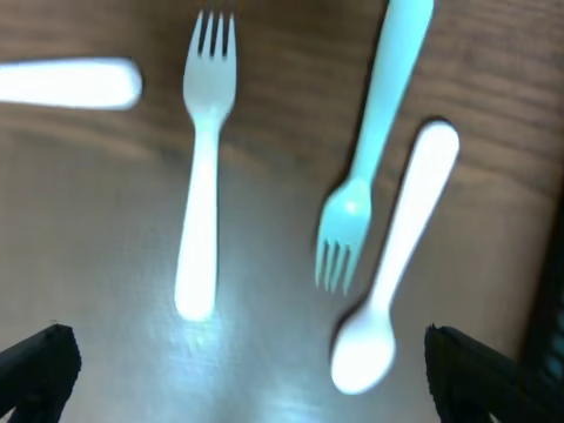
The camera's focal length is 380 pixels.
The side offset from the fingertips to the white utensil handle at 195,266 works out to 28 mm left.
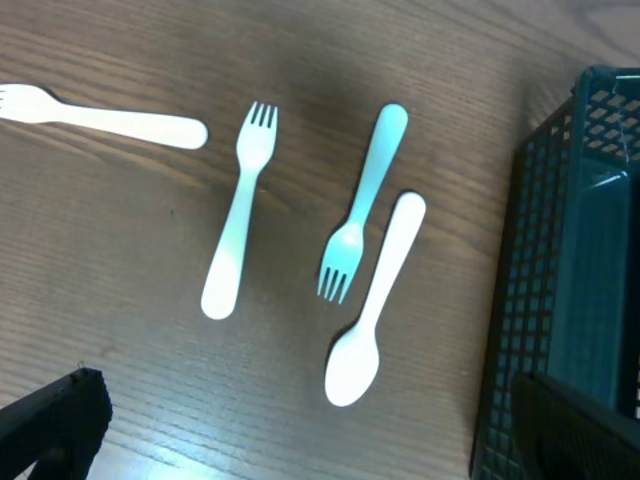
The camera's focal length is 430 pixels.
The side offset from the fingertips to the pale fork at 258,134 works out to 34 mm left.
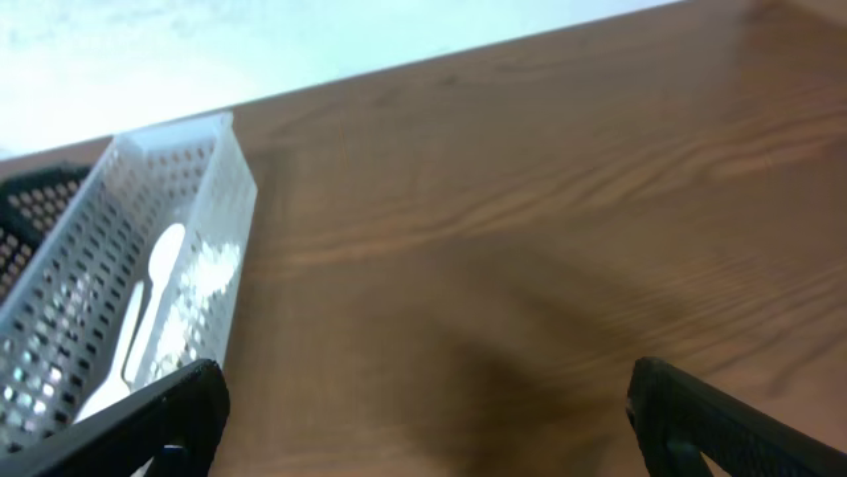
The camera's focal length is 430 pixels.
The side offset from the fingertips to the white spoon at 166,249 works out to 252 mm left.
